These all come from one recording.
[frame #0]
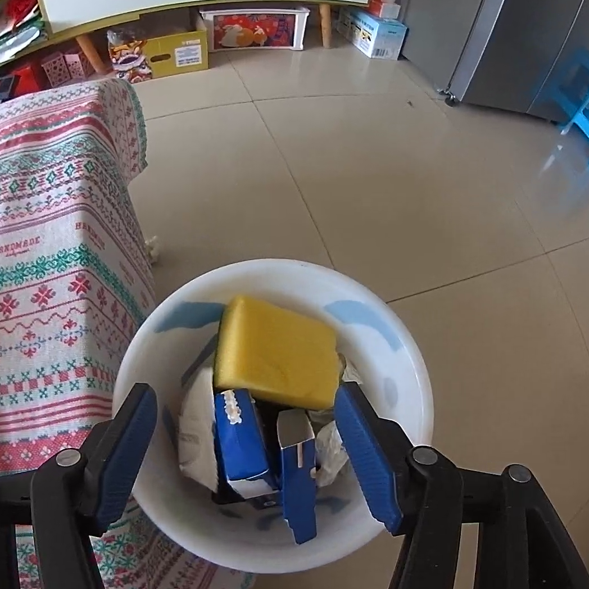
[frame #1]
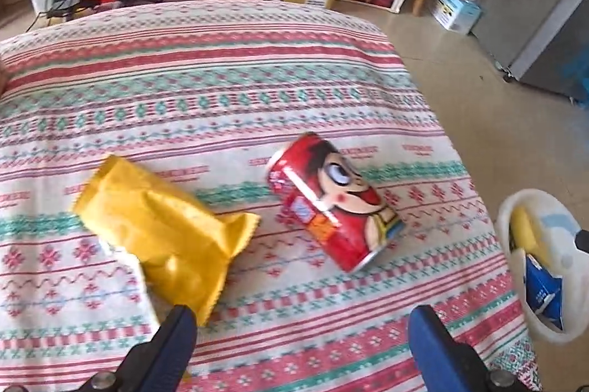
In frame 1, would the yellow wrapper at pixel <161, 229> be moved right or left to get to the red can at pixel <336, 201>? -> right
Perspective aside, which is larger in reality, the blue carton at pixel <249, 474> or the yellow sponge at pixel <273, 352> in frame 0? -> the yellow sponge
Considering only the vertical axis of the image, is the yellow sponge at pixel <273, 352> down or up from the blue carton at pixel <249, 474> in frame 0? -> up
